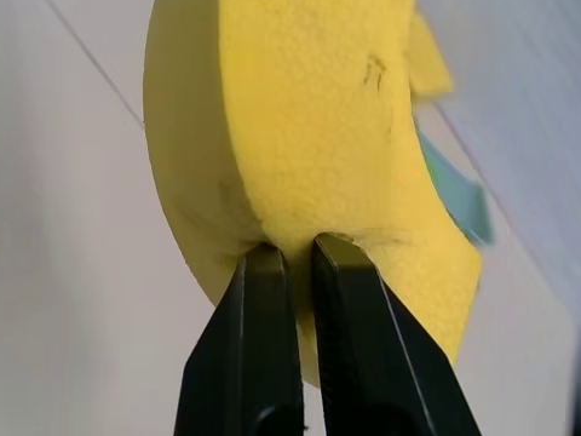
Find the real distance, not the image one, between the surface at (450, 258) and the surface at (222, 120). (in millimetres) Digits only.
87
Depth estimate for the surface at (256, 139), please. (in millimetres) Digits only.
82
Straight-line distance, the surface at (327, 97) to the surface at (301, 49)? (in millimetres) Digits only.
11
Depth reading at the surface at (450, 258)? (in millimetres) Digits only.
139
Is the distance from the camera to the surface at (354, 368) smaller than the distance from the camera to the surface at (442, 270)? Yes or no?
Yes.
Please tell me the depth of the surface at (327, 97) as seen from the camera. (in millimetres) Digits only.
96
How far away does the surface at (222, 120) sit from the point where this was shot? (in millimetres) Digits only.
80
